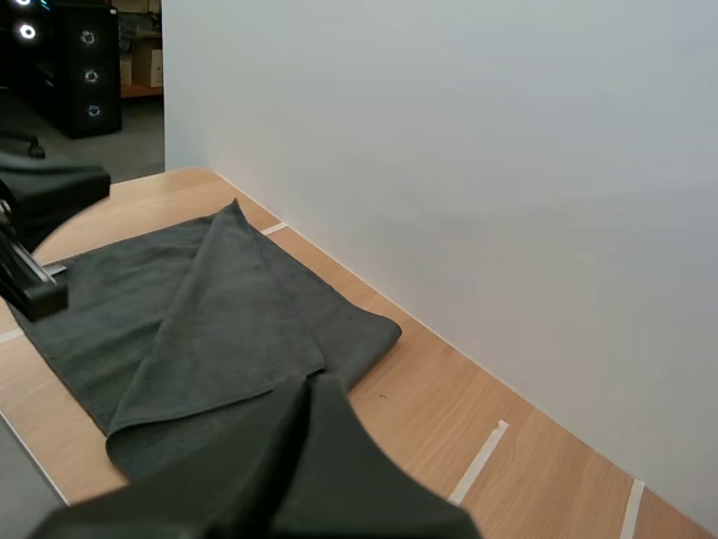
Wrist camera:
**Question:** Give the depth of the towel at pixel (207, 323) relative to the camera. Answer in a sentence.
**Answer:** From the lens, the towel at pixel (207, 323) is about 22.3in away.

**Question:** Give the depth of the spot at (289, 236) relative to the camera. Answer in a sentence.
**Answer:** From the lens, the spot at (289, 236) is about 29.8in away.

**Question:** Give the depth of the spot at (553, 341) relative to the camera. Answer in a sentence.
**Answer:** From the lens, the spot at (553, 341) is about 22.0in away.

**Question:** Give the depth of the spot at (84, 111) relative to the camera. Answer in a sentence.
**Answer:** From the lens, the spot at (84, 111) is about 82.6in away.

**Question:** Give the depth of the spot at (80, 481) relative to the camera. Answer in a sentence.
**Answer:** From the lens, the spot at (80, 481) is about 15.7in away.

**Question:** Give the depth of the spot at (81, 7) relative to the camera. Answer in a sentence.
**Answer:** From the lens, the spot at (81, 7) is about 74.3in away.

